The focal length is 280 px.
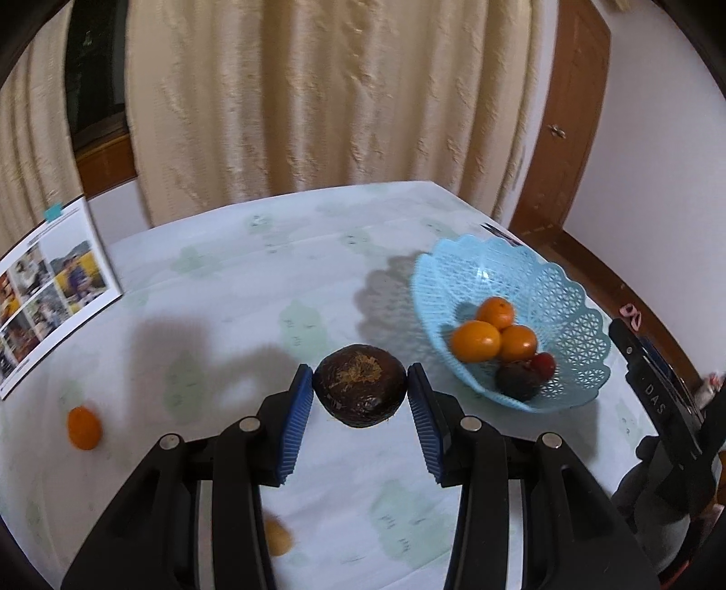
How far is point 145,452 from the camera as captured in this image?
14.7 cm

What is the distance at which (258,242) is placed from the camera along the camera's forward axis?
1.142ft

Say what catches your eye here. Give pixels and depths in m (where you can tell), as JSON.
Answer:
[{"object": "small red fruit", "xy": [543, 366], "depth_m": 0.199}, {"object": "yellowish fruit", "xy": [278, 538]}, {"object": "photo booklet", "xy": [50, 291]}, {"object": "bench", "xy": [254, 282], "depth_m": 0.294}, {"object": "light blue plastic lattice basket", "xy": [567, 318], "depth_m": 0.249}]

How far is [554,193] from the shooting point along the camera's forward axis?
4.891 feet

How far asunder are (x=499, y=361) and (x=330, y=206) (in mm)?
334

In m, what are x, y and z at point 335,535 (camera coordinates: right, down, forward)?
(-0.016, 0.152, 0.132)

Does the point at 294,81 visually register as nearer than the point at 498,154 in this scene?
Yes

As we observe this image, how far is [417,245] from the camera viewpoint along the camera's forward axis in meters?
0.37

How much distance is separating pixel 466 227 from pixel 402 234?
12.4cm

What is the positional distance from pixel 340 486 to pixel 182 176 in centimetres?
64.2

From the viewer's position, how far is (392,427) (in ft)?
0.63

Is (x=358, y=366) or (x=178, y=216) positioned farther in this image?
(x=178, y=216)

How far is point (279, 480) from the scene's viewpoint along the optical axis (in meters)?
0.06

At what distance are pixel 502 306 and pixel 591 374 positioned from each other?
0.11 m

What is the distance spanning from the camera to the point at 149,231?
0.32 metres

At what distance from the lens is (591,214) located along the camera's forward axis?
1630 mm

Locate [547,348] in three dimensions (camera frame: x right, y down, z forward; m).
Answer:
(0.201, 0.052, 0.247)

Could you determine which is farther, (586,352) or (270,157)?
(270,157)
